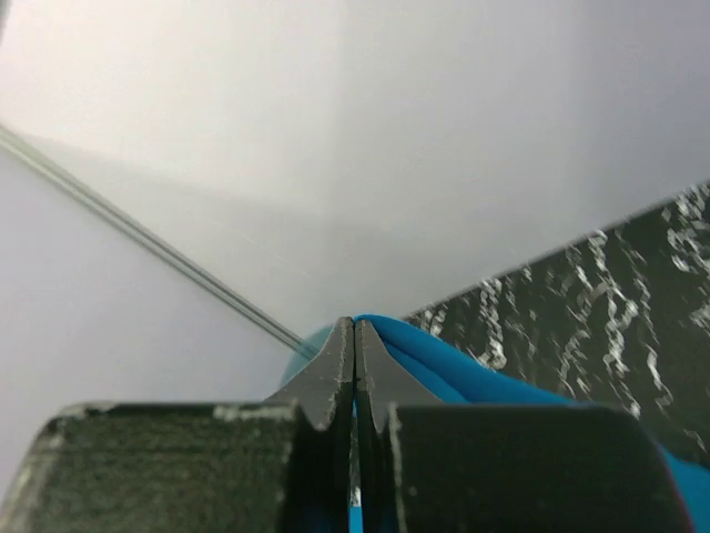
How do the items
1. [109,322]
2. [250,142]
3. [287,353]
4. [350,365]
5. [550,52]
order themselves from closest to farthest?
[350,365], [550,52], [250,142], [109,322], [287,353]

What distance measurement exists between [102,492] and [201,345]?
1.05 metres

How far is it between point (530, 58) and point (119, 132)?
0.71 m

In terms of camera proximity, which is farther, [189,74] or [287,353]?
[287,353]

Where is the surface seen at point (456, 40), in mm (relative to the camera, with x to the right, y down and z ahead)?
(130, -309, 578)

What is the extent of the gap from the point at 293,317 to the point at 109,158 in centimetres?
54.6

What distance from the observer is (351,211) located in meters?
0.83

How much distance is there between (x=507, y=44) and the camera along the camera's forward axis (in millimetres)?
571

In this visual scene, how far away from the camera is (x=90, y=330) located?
0.85m

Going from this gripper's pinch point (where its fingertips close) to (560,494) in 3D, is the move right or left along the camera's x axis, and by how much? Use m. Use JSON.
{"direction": "right", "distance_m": 0.016}

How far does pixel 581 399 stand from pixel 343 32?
0.60 metres

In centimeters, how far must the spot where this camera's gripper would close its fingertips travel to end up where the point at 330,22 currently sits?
57.3

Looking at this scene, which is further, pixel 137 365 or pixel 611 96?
pixel 137 365

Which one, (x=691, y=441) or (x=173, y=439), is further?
(x=691, y=441)

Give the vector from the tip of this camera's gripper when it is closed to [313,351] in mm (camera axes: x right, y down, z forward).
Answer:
(-124, 198, 1034)

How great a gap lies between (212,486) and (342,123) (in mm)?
716

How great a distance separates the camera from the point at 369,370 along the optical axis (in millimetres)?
96

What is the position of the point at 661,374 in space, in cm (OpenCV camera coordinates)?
(37.6, 12.8, 53.4)

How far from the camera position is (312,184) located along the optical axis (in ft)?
2.63

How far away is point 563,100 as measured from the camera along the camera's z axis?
60.9 centimetres

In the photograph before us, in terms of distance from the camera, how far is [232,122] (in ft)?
2.42

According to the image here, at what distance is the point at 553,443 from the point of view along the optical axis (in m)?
0.03

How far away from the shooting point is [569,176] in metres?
0.69

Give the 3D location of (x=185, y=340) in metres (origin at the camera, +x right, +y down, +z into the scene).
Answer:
(-0.394, 0.157, 0.983)

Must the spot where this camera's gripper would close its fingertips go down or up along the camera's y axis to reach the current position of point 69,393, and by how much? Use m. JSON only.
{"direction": "down", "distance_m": 0.205}

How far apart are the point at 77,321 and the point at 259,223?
403 millimetres

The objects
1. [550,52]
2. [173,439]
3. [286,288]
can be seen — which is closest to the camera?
[173,439]
